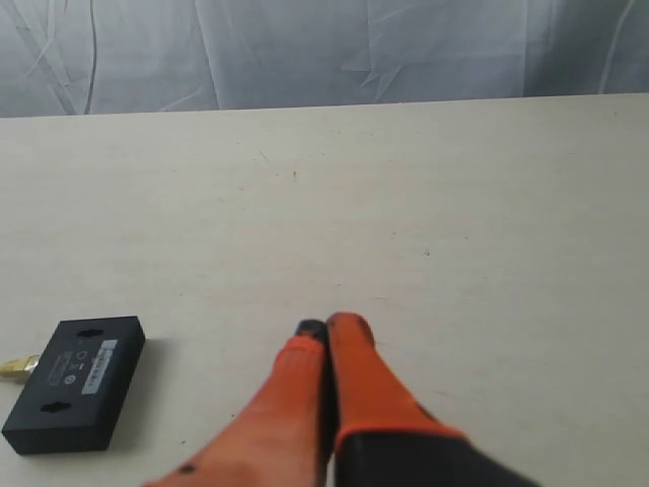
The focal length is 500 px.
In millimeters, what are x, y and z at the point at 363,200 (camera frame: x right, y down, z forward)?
(36, -20, 462)

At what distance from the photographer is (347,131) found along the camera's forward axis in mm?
576

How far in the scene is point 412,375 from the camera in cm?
30.7

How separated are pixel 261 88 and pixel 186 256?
16.16 inches

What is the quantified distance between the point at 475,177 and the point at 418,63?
274mm

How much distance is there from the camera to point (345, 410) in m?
0.077

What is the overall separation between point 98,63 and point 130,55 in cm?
5.3

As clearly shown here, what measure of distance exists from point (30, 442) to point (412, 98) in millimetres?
618

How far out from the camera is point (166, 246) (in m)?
0.412

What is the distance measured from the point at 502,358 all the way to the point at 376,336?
80 mm

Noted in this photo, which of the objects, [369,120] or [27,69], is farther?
[27,69]

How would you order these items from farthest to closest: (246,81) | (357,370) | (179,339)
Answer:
(246,81) → (179,339) → (357,370)

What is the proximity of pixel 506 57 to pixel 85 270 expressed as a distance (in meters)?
0.582

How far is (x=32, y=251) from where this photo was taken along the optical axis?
0.409m

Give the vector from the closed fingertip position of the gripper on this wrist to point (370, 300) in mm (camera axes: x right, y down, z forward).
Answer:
(32, 23, 239)

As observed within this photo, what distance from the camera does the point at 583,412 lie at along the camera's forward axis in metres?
0.286

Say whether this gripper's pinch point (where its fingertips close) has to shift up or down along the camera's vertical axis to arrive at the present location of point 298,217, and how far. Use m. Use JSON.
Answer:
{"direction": "up", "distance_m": 0.037}

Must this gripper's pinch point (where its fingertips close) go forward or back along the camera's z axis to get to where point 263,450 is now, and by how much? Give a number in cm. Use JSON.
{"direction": "back", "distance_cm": 5.4}

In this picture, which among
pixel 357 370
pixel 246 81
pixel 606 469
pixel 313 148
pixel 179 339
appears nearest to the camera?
pixel 357 370

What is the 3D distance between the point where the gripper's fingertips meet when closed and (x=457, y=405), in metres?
0.200

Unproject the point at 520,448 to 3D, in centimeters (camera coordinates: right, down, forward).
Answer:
(10.5, 12.1, 26.9)

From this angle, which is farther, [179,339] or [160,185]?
[160,185]

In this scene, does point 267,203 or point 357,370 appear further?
point 267,203

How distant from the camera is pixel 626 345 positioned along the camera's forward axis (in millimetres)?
324

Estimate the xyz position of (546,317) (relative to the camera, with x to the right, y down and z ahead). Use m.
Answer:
(0.151, 0.065, 0.344)

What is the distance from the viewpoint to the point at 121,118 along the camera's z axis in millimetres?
618

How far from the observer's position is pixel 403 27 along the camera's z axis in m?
0.672
